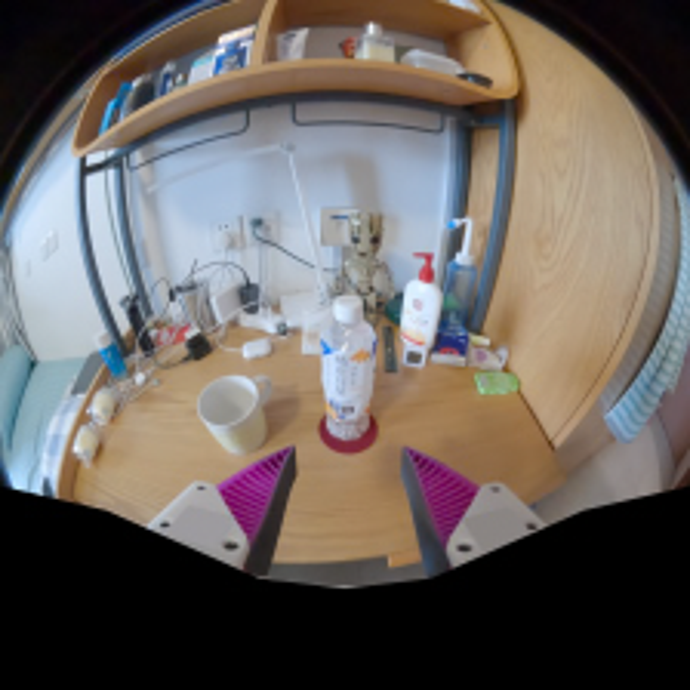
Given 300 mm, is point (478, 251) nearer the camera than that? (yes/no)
no
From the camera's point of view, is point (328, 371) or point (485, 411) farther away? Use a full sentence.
From the camera's viewpoint, the farther of point (485, 411) and point (328, 371) is point (485, 411).
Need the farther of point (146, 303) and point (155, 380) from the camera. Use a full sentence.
Checking point (146, 303) against point (155, 380), the farther from the camera turns out to be point (146, 303).
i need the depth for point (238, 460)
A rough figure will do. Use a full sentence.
Point (238, 460) lies at roughly 328 mm from the camera.
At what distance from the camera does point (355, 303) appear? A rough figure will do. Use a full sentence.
Point (355, 303) is at a depth of 252 mm.
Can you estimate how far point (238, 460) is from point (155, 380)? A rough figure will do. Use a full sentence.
Going straight from point (155, 380) to point (238, 460) covers 278 mm.
